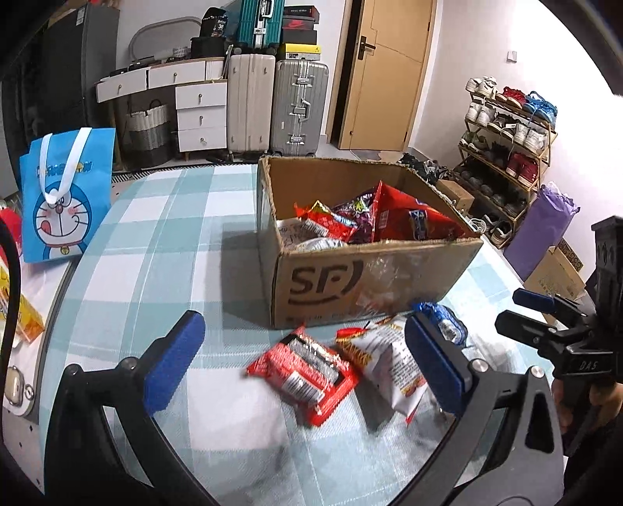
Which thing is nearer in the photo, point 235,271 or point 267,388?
point 267,388

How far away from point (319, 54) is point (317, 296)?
187.3cm

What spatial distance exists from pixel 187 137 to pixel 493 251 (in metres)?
1.827

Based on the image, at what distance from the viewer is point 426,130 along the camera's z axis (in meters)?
2.270

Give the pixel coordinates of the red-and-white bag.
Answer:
(389, 366)

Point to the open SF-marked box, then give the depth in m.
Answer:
[350, 280], 0.177 m

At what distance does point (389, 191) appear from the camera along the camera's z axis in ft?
0.744

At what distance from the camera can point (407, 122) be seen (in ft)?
7.470

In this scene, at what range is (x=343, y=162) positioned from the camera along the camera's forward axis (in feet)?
0.912

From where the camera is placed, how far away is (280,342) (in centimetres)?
17.7

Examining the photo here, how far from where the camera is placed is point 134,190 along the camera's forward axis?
0.375 m

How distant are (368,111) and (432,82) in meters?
1.002

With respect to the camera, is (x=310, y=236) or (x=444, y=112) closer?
(x=310, y=236)

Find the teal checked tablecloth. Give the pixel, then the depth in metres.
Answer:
(163, 241), 0.284 metres

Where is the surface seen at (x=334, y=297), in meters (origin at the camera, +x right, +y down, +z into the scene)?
(0.022, 0.040, 0.187)

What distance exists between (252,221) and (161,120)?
1.666 metres

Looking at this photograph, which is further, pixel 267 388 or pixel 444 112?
pixel 444 112

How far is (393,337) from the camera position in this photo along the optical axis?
0.551ft

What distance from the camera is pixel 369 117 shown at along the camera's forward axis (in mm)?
2038

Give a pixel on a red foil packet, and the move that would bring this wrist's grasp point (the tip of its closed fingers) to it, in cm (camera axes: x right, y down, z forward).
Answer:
(307,374), offset (0.1, 5.9, 2.7)

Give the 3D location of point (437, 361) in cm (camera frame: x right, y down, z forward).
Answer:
(4.8, 4.3, 7.2)
